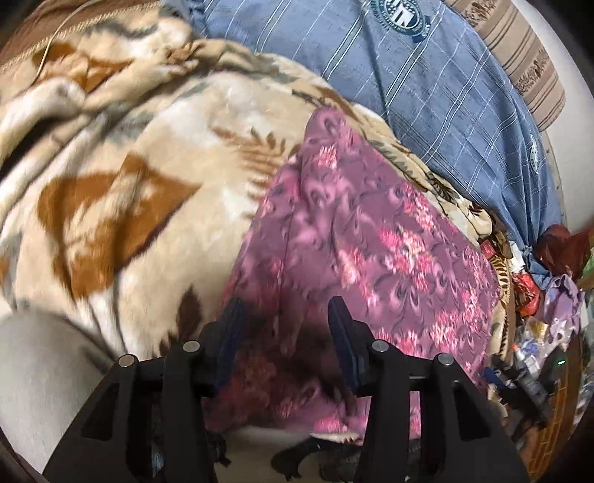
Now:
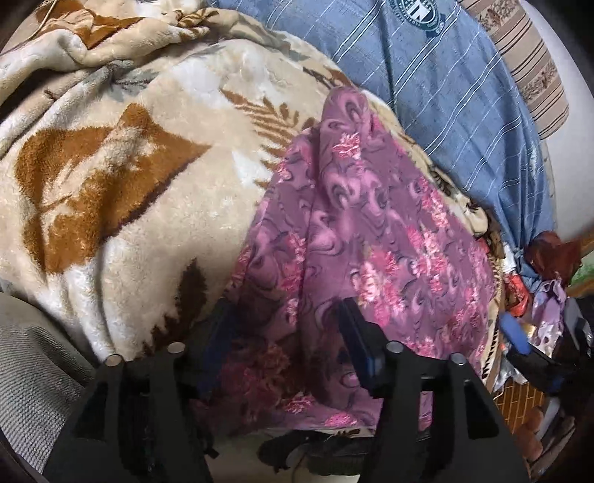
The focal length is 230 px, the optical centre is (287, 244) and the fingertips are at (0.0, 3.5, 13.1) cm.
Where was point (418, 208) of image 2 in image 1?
[398, 212]
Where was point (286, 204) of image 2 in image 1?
[269, 233]
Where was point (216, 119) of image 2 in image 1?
[206, 158]
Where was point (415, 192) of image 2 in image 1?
[396, 197]
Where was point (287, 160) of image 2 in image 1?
[272, 191]
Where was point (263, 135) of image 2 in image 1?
[250, 169]
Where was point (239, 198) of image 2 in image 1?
[228, 231]
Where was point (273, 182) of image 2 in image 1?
[258, 214]
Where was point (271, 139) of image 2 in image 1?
[257, 171]
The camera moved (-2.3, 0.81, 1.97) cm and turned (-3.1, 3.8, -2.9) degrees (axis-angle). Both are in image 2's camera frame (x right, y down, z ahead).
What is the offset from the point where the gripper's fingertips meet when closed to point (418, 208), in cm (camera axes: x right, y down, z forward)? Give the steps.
Match in image 1: (398, 212)
Lens distortion: too large to triangulate
Depth ≈ 17.9 cm
Right of the camera ≈ 11.7 cm
Down from the camera ≈ -3.2 cm
Offset = (right, down, depth) - fingertips = (11.7, -3.2, 17.9) - (0.0, 3.5, 13.1) = (11.7, -6.7, 4.8) cm
Would the fingertips close on that exact spot? no
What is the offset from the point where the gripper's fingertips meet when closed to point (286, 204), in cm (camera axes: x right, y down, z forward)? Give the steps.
Match in image 1: (269, 233)
Lens distortion: small
Without the rotation = (269, 233) rotated by (3.1, -3.8, 2.9) degrees = (254, 219)
Shift in x = 254 - 286 = -32 px
Pixels from centre = 254 - 287 = -33 px
Depth = (focal length × move right - pixels from centre × move ahead) / shift = (230 × (-2.3) - (-33) × 1.97) / (-32) = (-529 - (-65.01)) / (-32) = -463.99 / (-32) = 14.5 cm
Right of the camera = (x - centre x) × depth / focal length = (286 - 287) × 14.5 / 230 = -0.1 cm
Down from the camera = (y - centre y) × depth / focal length = (204 - 244) × 14.5 / 230 = -2.5 cm
Offset = (right, down, depth) - fingertips = (-0.1, -2.5, 14.5) - (0.0, 3.5, 13.1) = (-0.1, -6.0, 1.4) cm
Would the fingertips close on that exact spot? no
